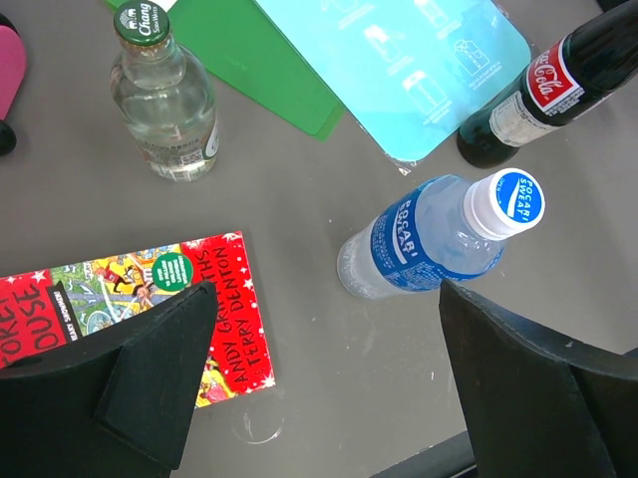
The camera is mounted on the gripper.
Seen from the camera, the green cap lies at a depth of 8 inches.
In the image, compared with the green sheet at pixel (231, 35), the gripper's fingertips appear lower.
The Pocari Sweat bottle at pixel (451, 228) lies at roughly 8 inches from the camera.
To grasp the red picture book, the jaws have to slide left.
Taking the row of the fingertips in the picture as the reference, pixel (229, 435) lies below it.
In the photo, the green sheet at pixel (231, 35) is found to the left of the gripper.
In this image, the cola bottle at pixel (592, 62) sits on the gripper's right.
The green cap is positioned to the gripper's left.
